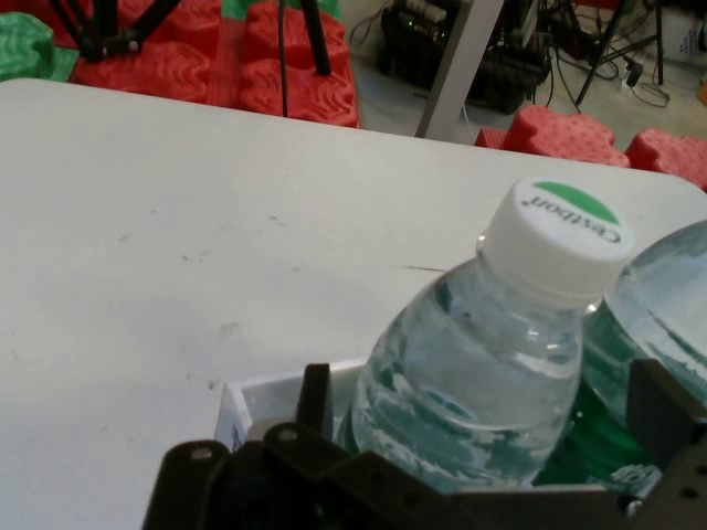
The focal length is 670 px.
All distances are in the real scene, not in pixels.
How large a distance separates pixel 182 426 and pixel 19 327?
98mm

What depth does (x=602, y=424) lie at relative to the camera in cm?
25.1

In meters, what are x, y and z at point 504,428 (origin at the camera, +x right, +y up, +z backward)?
(0.039, -0.043, -0.176)

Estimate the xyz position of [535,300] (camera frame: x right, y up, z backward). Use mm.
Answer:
(43, -9, -160)

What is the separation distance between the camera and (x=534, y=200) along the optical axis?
0.158 meters

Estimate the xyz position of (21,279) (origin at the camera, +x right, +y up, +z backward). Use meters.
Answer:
(-0.174, -0.008, -0.354)

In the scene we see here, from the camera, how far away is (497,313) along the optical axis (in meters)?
0.166

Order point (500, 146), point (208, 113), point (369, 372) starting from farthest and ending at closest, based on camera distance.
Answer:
point (500, 146) > point (208, 113) > point (369, 372)

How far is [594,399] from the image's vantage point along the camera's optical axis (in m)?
0.249

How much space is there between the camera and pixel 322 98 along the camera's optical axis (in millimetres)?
683

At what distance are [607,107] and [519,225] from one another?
84.92 inches

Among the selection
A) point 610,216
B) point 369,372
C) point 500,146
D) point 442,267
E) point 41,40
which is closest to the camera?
point 610,216

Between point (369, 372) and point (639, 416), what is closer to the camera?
point (639, 416)

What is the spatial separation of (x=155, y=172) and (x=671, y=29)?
2.518m

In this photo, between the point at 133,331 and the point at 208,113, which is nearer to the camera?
the point at 133,331

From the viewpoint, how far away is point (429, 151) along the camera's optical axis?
0.548 metres

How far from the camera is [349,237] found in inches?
17.43

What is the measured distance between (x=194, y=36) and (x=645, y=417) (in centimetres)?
67.7

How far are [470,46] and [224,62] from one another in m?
0.498

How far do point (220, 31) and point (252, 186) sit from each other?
1.439 ft

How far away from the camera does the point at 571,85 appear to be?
218.3 cm

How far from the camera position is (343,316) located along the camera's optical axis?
0.388 metres

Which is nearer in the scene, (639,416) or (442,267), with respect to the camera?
(639,416)
